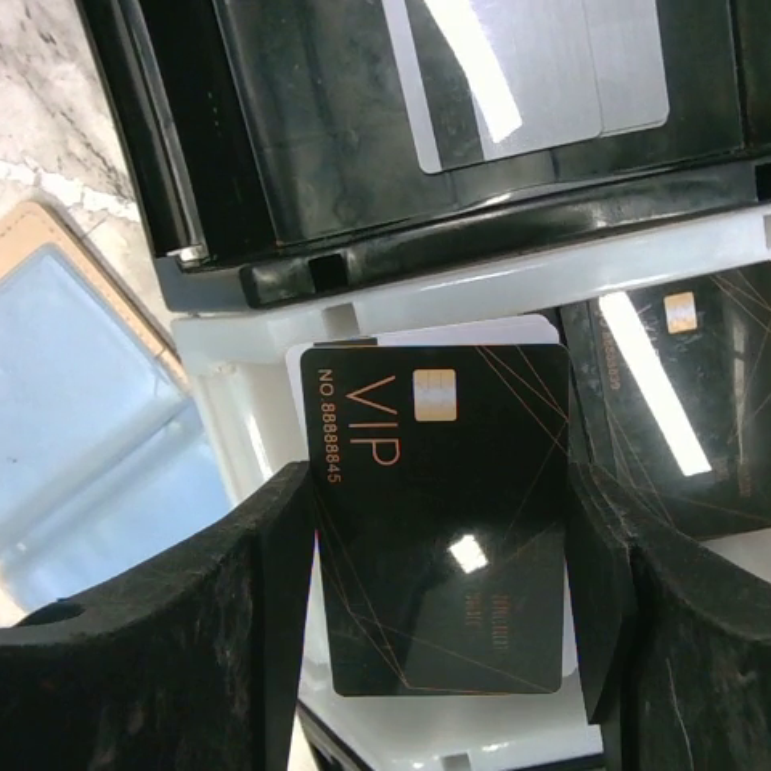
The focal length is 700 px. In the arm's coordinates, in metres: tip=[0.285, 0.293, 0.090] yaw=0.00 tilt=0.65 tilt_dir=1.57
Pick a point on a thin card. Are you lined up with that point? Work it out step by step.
Thin card: pixel (436, 421)
Where the gripper would land if lowered straight down: (445, 476)
Error right in the picture ≈ -0.002 m
Error up in the picture ≈ 0.013 m
Picture right, in the arm's axes = (cos(yaw), sin(yaw)) = (cos(0.00), sin(0.00)) = (1.000, 0.000)
Picture up, in the arm's axes = (-sin(yaw), cos(yaw)) = (0.000, 1.000)
Move = error right · picture right + error up · picture up = -0.002 · (1.000, 0.000) + 0.013 · (0.000, 1.000) = (-0.002, 0.013) m
New position = tip + move = (0.285, 0.293) + (-0.002, 0.013) = (0.283, 0.306) m
Distance to move = √((-0.002)² + 0.013²) = 0.013 m
Lined up (within 0.02 m)? 0.013 < 0.02, so yes
